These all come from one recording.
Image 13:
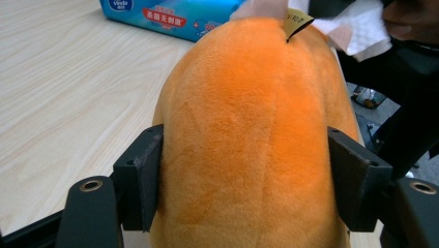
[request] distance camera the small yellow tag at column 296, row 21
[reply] ~8.6 centimeters
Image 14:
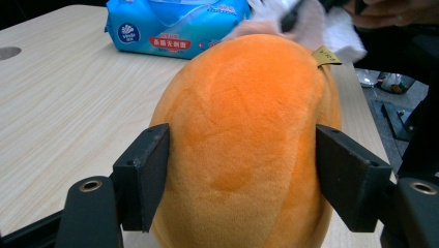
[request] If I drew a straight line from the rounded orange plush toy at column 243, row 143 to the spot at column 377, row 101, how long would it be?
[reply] ~161.4 centimeters
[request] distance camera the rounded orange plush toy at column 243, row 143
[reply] ~7.8 centimeters
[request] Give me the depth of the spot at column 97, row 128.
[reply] ~22.6 centimeters
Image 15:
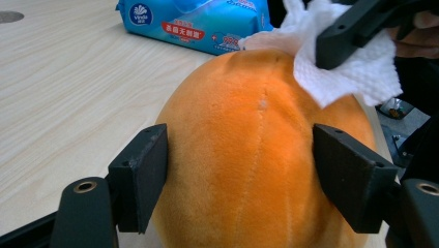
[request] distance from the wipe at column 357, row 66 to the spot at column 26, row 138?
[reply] ~23.4 centimeters
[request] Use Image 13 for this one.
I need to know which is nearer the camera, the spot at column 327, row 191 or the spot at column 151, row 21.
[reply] the spot at column 327, row 191
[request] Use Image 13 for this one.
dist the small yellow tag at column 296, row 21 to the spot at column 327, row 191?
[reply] ~6.3 centimeters
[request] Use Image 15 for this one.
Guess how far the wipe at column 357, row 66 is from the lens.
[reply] ~11.4 centimeters
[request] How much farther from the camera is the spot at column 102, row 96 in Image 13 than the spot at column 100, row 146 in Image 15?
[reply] 3.1 centimeters
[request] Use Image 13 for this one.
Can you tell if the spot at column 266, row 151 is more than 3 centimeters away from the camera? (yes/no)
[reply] yes
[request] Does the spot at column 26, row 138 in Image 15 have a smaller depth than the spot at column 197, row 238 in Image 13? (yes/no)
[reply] no
